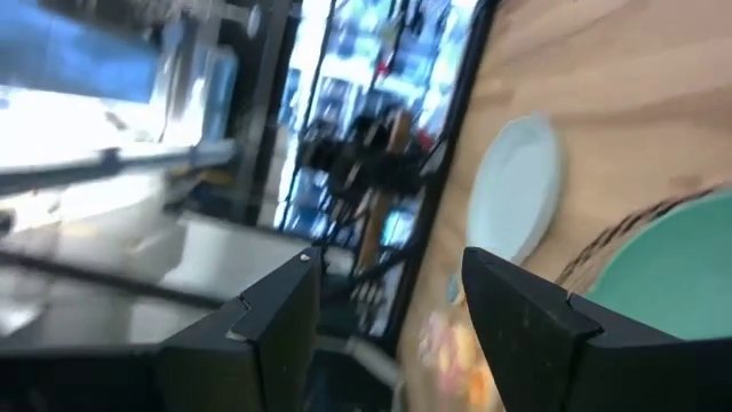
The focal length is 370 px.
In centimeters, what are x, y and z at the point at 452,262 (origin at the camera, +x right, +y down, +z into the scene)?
(13.9, 9.2, 58.2)

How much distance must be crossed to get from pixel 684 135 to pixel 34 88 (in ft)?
8.904

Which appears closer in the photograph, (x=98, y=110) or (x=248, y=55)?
(x=98, y=110)

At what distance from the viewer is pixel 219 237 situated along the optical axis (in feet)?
8.801

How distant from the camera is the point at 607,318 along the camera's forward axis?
0.210 feet

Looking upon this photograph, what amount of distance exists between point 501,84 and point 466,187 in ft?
0.545

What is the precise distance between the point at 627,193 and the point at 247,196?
341.7 centimetres

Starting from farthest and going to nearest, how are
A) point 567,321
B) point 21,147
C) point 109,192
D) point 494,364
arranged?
point 109,192 → point 21,147 → point 494,364 → point 567,321

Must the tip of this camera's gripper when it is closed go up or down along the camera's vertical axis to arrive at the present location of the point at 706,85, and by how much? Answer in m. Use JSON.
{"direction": "up", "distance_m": 0.092}

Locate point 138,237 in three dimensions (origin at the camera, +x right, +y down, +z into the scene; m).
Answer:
(-1.645, 0.243, 2.693)

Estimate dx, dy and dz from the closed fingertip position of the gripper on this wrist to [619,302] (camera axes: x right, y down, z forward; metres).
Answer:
(0.144, 0.041, 0.113)

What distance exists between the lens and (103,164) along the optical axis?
2171mm

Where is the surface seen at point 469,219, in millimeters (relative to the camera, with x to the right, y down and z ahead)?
(146, 21, 512)

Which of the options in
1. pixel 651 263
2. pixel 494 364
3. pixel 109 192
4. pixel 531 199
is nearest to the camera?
pixel 494 364

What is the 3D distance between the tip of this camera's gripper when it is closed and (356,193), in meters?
0.505

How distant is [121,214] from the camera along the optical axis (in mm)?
2754

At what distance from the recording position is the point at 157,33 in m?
2.694

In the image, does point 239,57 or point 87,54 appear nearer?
point 87,54

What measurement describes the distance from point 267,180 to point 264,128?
0.481 m

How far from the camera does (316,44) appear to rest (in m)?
3.545

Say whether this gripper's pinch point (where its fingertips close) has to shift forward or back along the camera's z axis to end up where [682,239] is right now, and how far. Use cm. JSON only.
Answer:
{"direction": "forward", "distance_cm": 8.3}

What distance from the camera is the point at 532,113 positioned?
0.440 m

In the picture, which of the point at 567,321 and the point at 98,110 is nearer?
the point at 567,321

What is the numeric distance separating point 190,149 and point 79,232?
38.49 inches

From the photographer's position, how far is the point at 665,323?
0.203 m

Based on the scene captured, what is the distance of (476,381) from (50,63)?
8.779ft

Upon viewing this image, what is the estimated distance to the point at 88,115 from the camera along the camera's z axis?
2.325 metres
